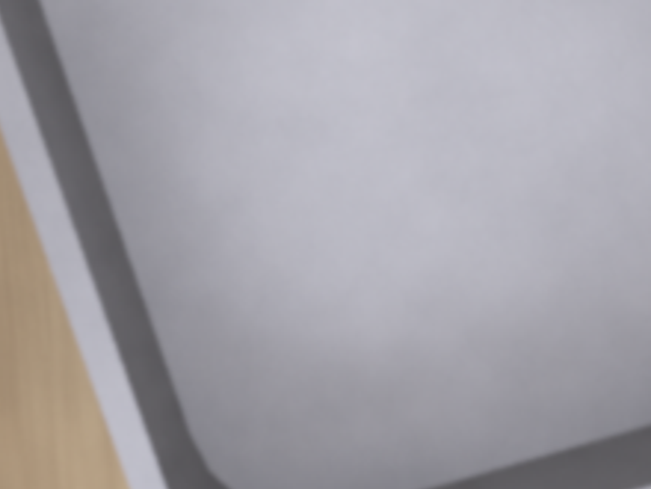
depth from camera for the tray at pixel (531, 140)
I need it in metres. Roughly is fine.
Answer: 0.32 metres.
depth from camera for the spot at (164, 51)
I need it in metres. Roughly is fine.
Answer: 0.32 metres.
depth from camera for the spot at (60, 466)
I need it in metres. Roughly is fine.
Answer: 0.34 metres.
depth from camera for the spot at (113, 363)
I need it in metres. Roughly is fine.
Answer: 0.29 metres.
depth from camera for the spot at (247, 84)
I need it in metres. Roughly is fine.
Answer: 0.32 metres.
